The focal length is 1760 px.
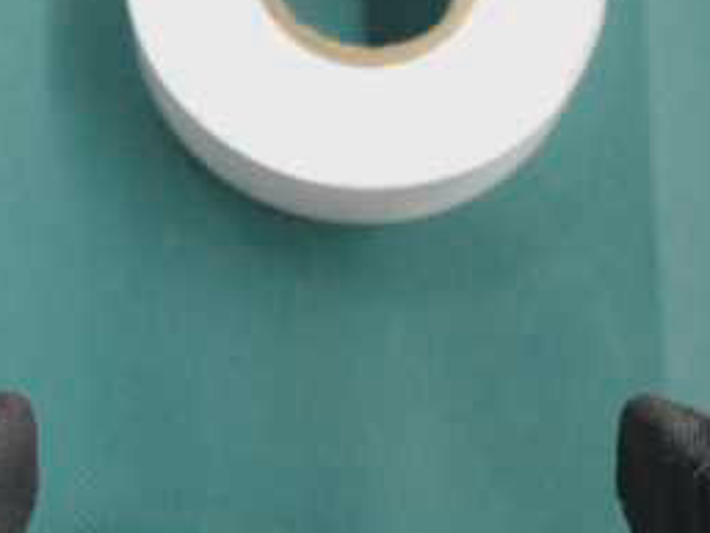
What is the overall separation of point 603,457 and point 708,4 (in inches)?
3.16

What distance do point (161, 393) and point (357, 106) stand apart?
5.4cm

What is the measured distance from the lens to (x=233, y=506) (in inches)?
10.67

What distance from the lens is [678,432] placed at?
0.485 feet

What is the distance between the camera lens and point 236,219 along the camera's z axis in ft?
0.932

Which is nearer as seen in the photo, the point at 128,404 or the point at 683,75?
the point at 128,404

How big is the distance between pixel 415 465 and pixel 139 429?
4.4cm

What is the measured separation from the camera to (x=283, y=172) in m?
0.269

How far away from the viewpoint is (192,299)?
0.918ft

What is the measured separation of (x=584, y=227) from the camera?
0.289m

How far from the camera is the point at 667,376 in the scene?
0.283 meters

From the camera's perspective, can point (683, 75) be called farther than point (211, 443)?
Yes

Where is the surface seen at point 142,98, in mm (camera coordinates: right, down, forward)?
(-35, -28, 288)

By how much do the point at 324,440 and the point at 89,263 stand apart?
47mm

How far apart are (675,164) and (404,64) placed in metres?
0.051

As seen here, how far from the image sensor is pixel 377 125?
271mm

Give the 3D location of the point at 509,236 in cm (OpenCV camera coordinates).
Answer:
(2.5, -0.5, 28.7)

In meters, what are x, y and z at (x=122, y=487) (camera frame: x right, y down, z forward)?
(-0.036, 0.034, 0.270)

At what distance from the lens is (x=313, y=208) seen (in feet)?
0.916
